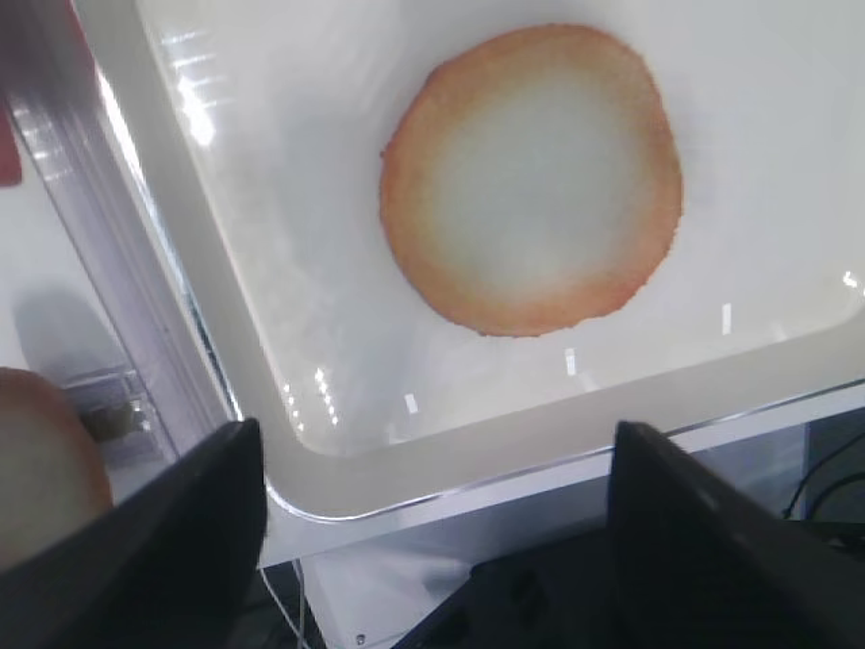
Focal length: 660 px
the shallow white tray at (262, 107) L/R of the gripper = left
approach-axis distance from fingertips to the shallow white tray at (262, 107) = 10.2 centimetres
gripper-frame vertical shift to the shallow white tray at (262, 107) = up 5.0 centimetres
